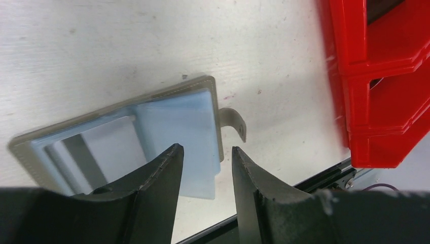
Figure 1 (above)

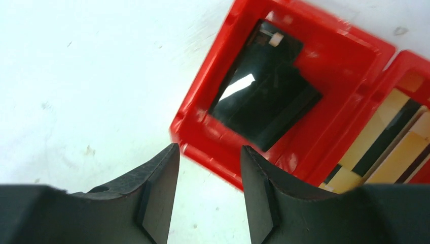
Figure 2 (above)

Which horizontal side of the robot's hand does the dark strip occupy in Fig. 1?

left

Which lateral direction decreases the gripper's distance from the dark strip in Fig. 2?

right

